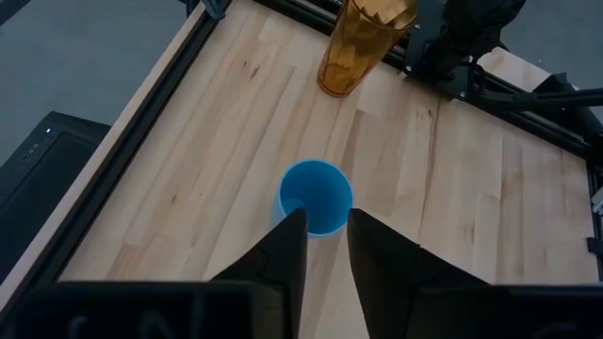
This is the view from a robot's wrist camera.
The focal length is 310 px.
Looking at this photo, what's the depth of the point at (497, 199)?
Roughly 49.6 cm
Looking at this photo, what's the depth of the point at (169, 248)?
Roughly 34.2 cm
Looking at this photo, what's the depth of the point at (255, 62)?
Roughly 46.1 cm
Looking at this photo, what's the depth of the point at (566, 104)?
Roughly 49.5 cm
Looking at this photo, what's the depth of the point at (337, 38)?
Roughly 38.2 cm
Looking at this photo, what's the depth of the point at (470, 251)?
Roughly 44.8 cm
